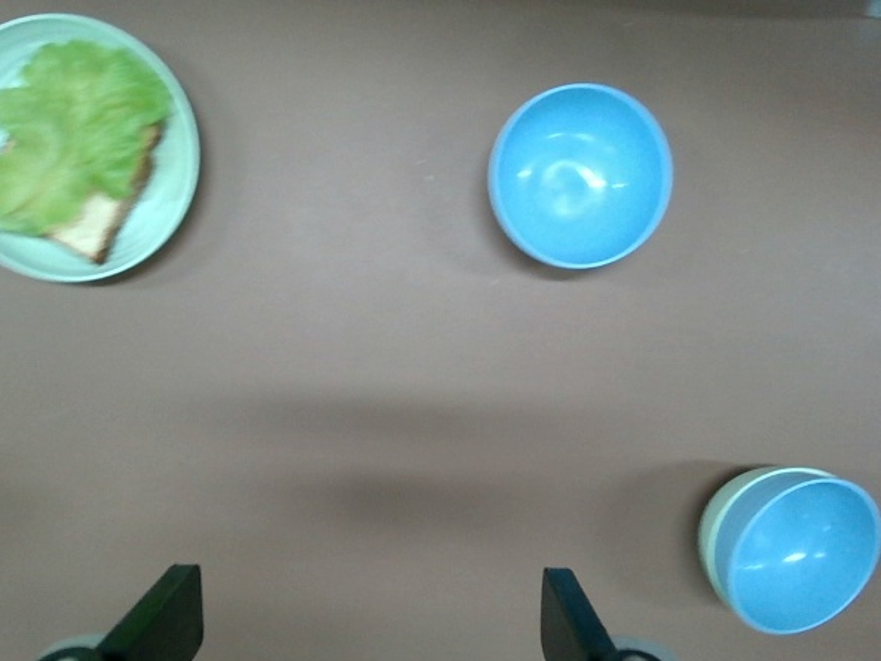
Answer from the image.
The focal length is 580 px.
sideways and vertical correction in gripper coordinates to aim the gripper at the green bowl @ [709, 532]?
Right 10.1 in, then down 4.1 in.
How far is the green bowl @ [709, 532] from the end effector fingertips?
Approximately 16.0 in.
